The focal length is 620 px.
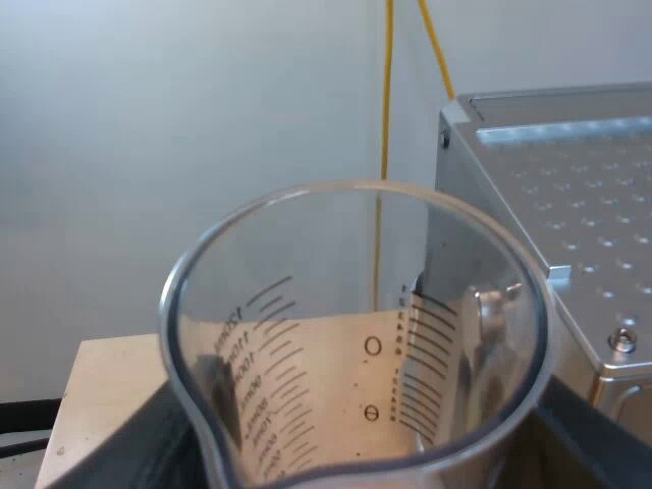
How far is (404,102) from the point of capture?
110.9cm

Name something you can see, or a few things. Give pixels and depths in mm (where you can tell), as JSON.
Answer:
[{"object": "light wooden table", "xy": [102, 377], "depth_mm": 685}, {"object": "clear measuring glass", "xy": [357, 336]}, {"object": "espresso machine", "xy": [571, 204], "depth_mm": 321}]

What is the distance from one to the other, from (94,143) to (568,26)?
852mm

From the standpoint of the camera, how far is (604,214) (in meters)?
0.312

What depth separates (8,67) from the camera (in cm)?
104.2

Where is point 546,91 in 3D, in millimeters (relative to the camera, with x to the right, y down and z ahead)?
(154, -122, 451)

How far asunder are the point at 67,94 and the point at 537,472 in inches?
45.06

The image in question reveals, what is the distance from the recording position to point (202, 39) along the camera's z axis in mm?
1032

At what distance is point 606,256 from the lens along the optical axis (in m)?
0.283

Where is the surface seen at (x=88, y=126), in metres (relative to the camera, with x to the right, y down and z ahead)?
(-0.440, -0.238, 1.112)

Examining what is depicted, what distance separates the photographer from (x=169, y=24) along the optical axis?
39.99 inches

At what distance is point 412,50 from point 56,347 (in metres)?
1.009

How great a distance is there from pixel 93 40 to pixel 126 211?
1.083 feet

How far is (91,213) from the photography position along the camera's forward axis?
121.5 centimetres

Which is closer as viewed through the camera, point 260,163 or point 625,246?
point 625,246

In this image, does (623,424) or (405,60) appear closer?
(623,424)

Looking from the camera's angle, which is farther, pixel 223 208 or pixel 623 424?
pixel 223 208

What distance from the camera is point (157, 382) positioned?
0.671 metres
